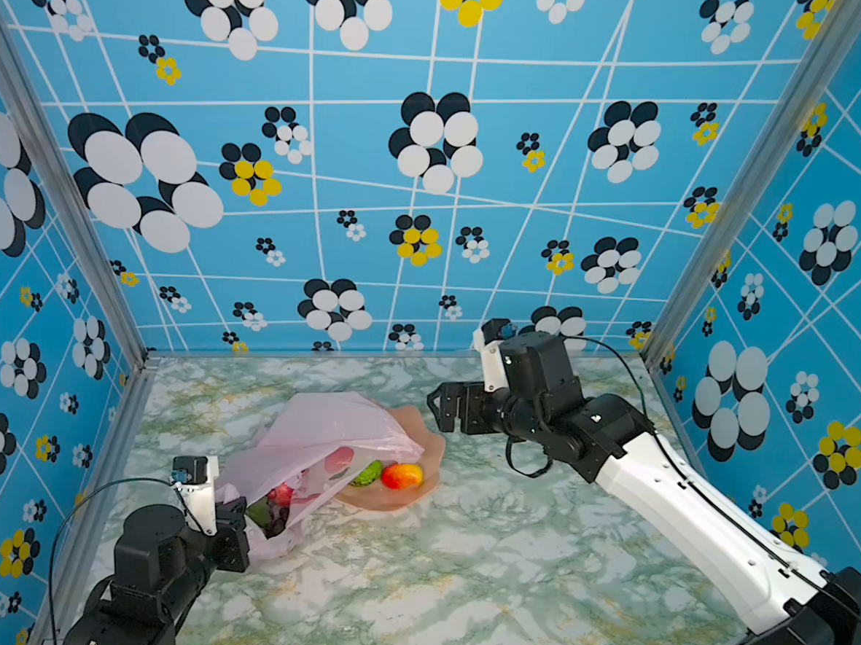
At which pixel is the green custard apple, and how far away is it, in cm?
(372, 471), 96.4 cm
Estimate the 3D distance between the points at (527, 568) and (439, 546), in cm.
15.2
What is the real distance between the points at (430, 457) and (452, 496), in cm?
8.4
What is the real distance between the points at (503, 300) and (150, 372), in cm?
81.2
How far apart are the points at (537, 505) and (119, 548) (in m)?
0.731
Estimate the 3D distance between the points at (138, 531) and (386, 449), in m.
0.402
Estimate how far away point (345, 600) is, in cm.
87.9
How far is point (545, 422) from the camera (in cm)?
56.8
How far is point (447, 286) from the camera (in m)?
1.134
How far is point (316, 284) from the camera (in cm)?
113.0
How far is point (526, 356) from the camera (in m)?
0.575
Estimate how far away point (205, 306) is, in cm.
117.5
